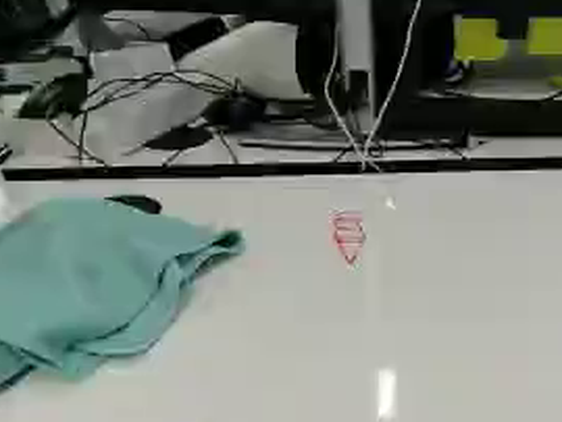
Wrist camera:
Which of pixel (x=533, y=240) and pixel (x=188, y=80) is the camera farther from? Tell me briefly.
My answer is pixel (x=188, y=80).

i need the depth for pixel (x=180, y=171)
[centimeters] A rough figure will do. Tell me briefly.
That's 71 cm.

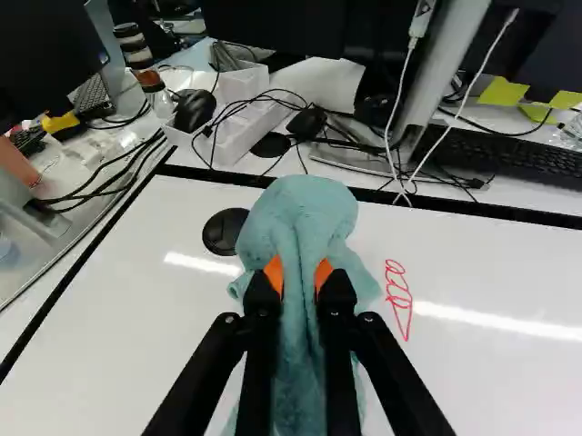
Which of pixel (x=457, y=246) and pixel (x=166, y=77) is the camera farther from? Tell me briefly.
My answer is pixel (x=166, y=77).

i need the depth for pixel (x=80, y=183)
[centimeters] A rough figure will do. Tell me briefly.
That's 46 cm.

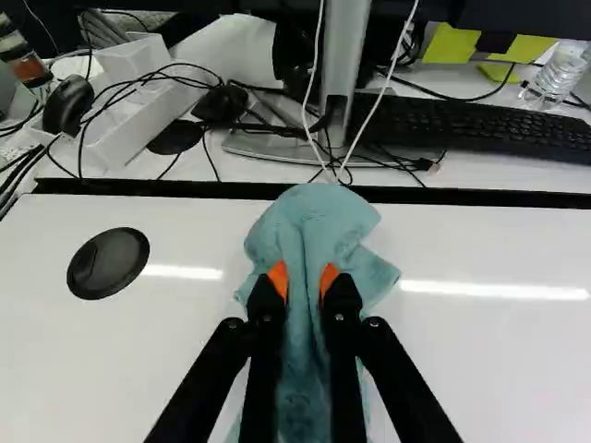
i need the depth for pixel (x=416, y=322)
[centimeters] A rough figure will do. Tell me briefly.
That's 22 cm.

